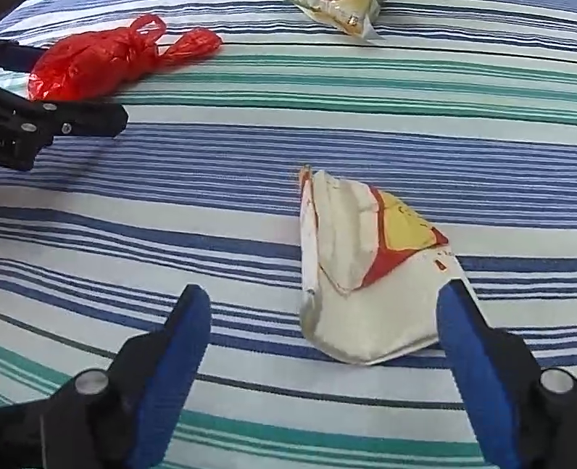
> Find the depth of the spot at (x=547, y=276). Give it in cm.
15.4
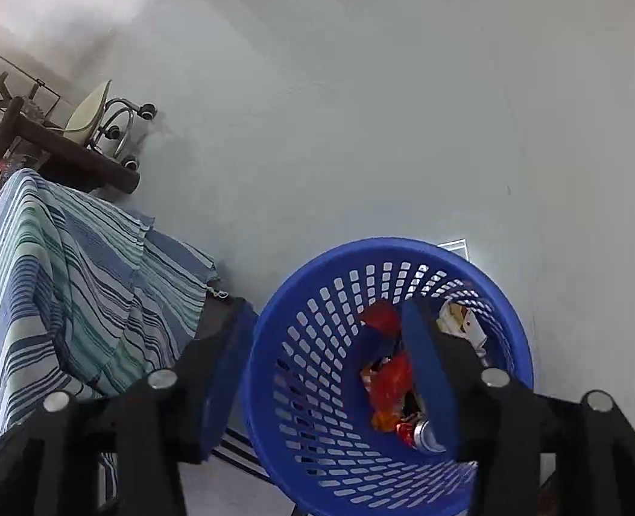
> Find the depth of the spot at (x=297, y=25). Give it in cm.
91.5
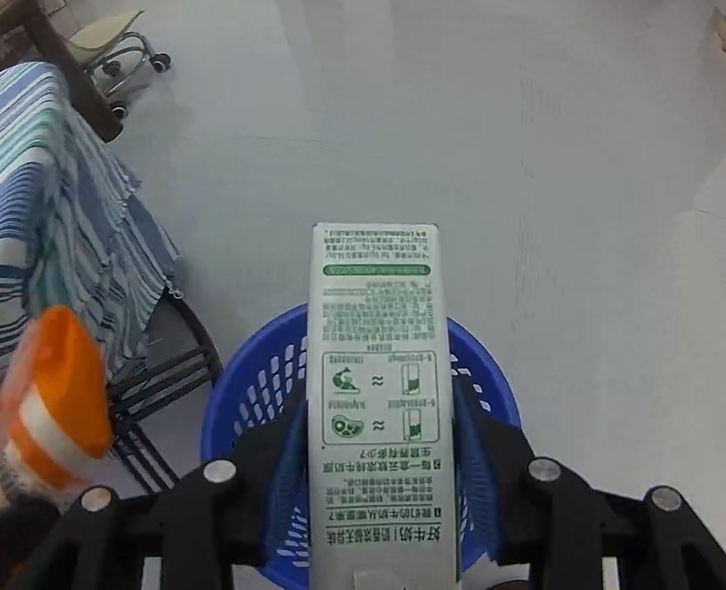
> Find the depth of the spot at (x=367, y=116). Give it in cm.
81.7
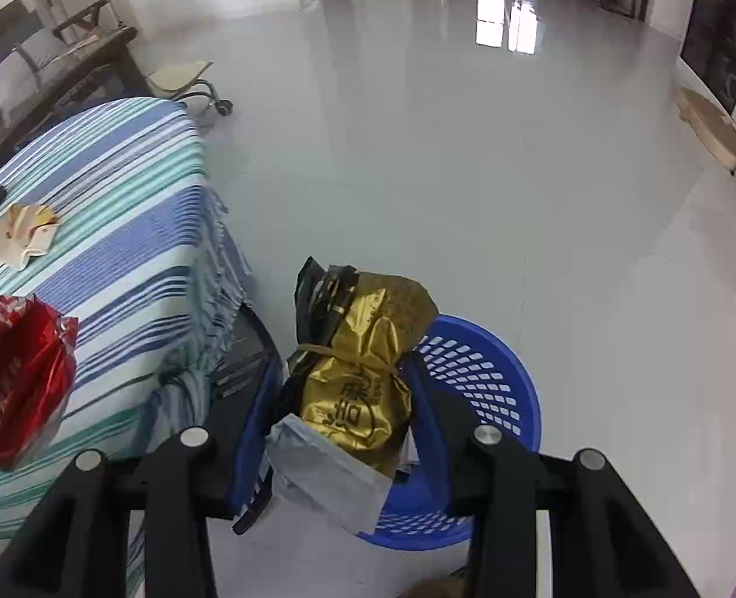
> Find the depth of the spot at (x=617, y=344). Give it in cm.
60.8
